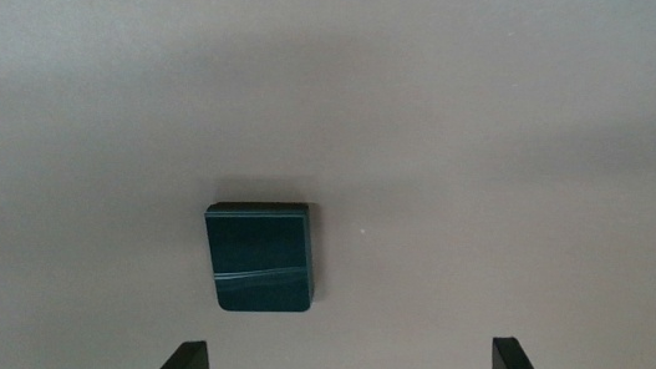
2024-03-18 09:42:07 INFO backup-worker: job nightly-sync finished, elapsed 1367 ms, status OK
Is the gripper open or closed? The gripper is open, with its two fingertips well apart.
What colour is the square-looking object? It is a very dark green or teal.
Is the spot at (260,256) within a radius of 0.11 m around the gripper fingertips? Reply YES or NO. NO
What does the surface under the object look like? It is a plain, smooth, greyish-beige surface.
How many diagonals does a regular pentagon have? A regular pentagon has five diagonals.
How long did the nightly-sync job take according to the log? The nightly-sync job took 1367 ms.
